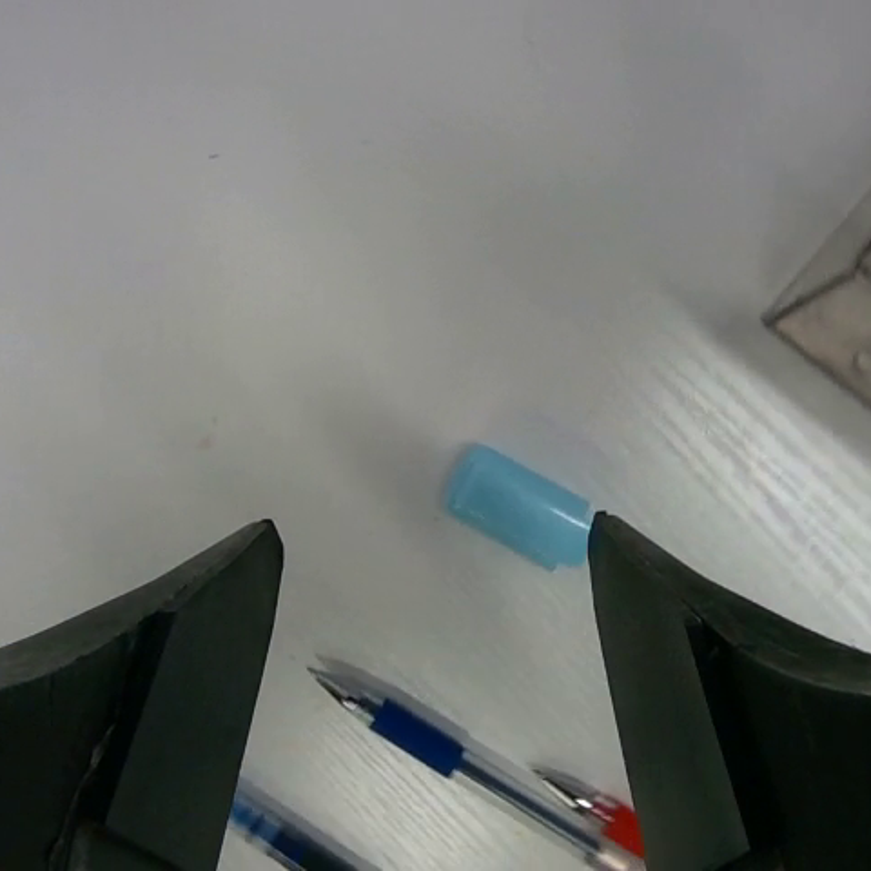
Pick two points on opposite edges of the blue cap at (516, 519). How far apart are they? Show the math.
Physical size: about 2.3 cm
Edges: (503, 543), (540, 476)
Size in pixels = sqrt((540 - 503)^2 + (543 - 476)^2) = 77 px
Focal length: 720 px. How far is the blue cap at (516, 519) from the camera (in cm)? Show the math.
Distance from the camera = focal length * physical size / size in pixels = 720 * 2.3 / 77 = 21.5 cm
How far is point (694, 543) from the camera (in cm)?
21.5
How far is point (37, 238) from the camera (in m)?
0.233
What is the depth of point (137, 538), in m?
0.229
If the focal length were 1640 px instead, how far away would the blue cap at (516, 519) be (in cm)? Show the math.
Distance from the camera = focal length * physical size / size in pixels = 1640 * 2.3 / 77 = 49.0 cm
